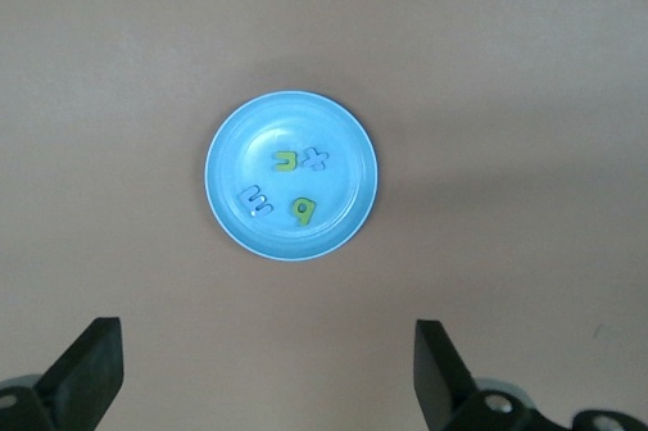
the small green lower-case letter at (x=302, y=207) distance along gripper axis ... 435mm
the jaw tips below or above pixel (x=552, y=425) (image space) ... above
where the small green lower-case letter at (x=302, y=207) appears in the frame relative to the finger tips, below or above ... above
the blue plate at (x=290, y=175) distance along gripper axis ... 435mm
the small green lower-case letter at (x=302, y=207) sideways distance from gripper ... 13mm right
